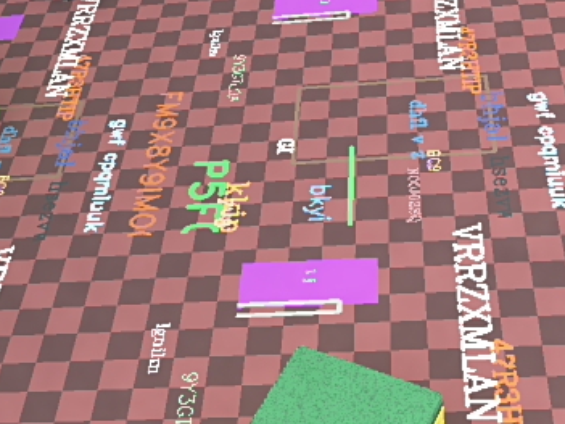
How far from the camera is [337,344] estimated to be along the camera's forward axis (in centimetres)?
47.0

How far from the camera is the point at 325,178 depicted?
552mm

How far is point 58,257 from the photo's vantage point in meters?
0.54

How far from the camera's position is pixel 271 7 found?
68.0 centimetres

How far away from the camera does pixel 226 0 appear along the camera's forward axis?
693 mm
